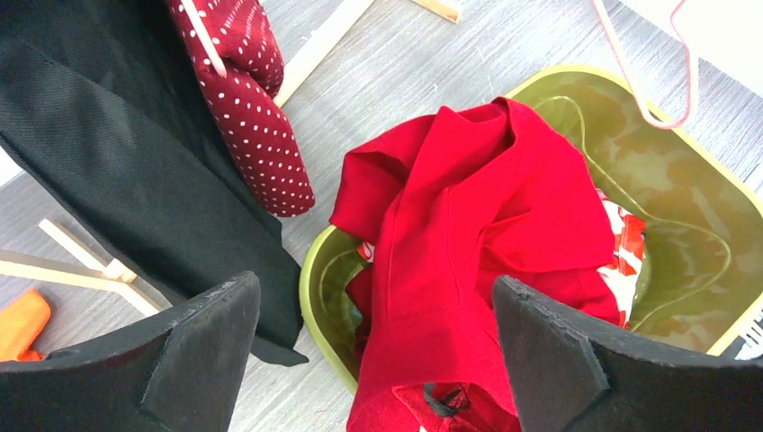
| lateral correction for the dark red polka-dot garment at [253, 123] | left |
| lateral correction for the black garment at [110, 132] | left |
